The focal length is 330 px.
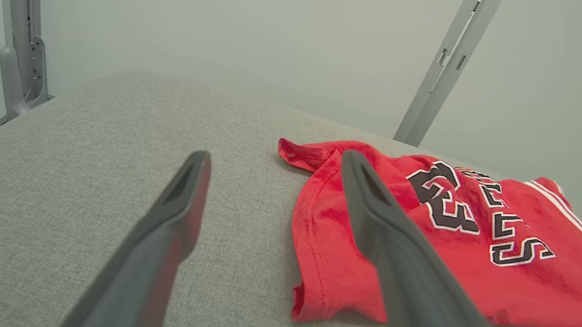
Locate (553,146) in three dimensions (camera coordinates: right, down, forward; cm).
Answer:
(68.3, -4.5, 89.1)

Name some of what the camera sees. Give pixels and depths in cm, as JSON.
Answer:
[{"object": "hem", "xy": [306, 313], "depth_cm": 22.2}]

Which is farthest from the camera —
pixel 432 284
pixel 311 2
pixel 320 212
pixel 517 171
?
pixel 517 171

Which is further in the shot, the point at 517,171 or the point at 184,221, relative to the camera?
the point at 517,171

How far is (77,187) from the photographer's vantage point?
0.859 feet

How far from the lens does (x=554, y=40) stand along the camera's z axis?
0.759 m

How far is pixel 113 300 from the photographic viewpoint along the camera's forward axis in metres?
0.059

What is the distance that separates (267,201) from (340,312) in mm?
114

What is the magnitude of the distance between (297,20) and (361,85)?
226mm

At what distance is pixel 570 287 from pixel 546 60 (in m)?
0.671

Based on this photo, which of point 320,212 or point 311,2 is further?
point 311,2

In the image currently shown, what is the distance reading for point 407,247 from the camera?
0.244 ft

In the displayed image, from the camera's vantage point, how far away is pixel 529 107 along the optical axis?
84.1 centimetres

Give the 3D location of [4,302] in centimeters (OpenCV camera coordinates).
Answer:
(-17.2, 8.5, 18.4)

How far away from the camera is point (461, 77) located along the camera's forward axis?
0.811 m

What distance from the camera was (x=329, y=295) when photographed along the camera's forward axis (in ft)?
0.740

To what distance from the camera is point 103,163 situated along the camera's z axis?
0.294 m

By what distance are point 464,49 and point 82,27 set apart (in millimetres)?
933
